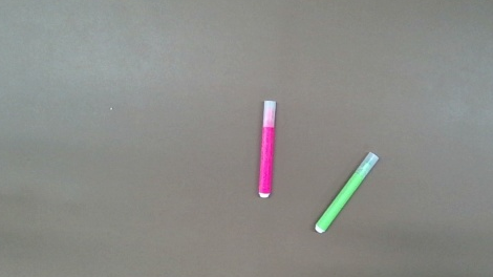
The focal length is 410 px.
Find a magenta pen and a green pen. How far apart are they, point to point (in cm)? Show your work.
Magenta pen: at (271, 106), depth ~ 55.4 cm
Green pen: at (370, 160), depth ~ 56.0 cm
Difference in the image plane ~ 15.5 cm
Depth difference = 56.0 - 55.4 = 0.6 cm
Distance = sqrt(difference in the image plane**2 + depth difference**2) = sqrt(15.5**2 + 0.6**2) = 15.5 cm
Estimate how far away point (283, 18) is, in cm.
54.2
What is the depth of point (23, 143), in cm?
56.8
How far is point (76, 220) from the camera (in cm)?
58.2
